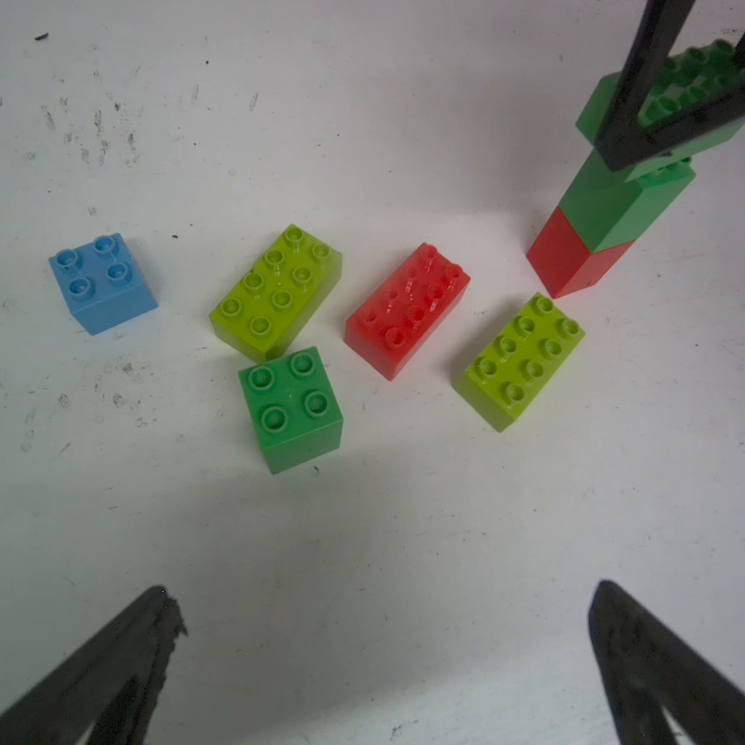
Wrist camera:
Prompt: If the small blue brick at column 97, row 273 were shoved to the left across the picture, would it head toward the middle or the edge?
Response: the edge

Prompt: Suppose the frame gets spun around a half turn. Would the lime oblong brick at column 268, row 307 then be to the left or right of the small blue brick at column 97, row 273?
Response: left

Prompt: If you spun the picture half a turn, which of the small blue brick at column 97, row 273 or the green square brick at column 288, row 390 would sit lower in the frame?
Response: the small blue brick

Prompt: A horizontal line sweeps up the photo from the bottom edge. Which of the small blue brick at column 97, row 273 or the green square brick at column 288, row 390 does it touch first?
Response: the green square brick

